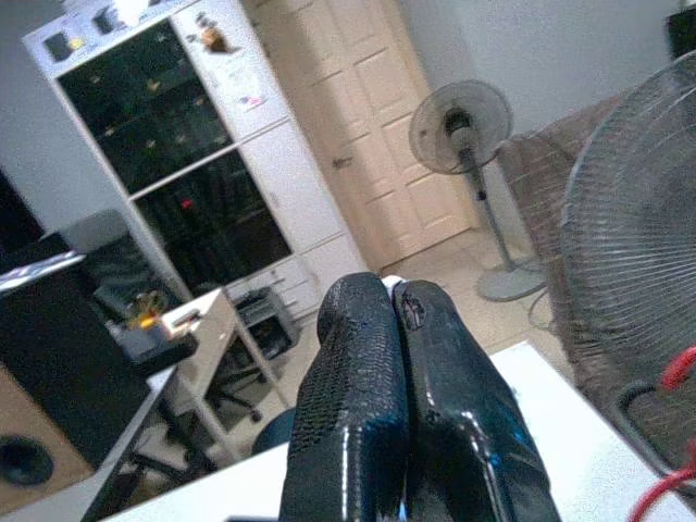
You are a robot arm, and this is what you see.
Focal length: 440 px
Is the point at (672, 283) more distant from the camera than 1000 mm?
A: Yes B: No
B
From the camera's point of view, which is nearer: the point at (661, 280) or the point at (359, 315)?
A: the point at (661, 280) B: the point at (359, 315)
B
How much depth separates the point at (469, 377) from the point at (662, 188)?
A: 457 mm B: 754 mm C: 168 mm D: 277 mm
A
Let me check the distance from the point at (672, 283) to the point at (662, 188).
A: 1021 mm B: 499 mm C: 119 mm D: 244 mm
C
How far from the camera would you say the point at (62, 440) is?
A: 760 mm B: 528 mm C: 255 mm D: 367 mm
A
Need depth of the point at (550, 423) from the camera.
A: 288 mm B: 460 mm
B
